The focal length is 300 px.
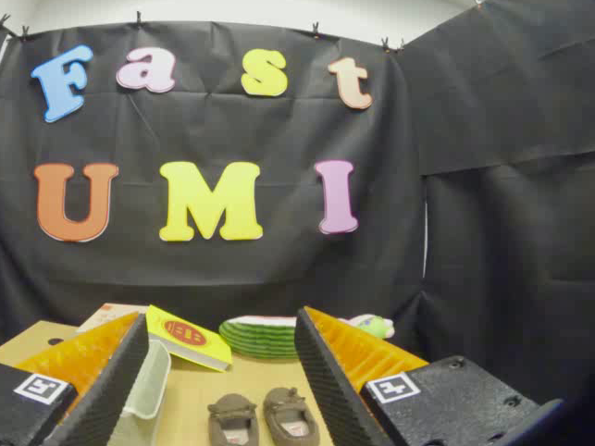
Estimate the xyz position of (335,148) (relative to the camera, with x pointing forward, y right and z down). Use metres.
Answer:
(1.156, 0.161, -0.332)

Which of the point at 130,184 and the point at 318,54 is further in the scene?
the point at 318,54

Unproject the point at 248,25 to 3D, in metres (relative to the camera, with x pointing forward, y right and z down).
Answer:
(1.068, -0.160, -1.032)

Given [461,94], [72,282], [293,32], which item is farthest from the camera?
[293,32]

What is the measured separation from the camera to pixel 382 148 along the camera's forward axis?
1219 mm

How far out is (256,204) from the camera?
1055 millimetres

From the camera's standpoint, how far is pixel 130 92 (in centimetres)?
90.9

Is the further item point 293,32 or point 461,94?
point 293,32

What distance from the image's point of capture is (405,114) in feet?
4.10

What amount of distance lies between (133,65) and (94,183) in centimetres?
59.1

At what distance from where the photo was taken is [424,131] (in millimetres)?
1215

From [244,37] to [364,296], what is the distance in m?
1.36

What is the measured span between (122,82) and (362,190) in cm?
108.0

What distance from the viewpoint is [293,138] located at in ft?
3.63

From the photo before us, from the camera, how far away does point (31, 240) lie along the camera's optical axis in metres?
0.76

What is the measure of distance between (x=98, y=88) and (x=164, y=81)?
0.912 feet

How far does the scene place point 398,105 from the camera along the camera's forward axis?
1.25 metres

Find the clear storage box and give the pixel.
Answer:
[142,402]
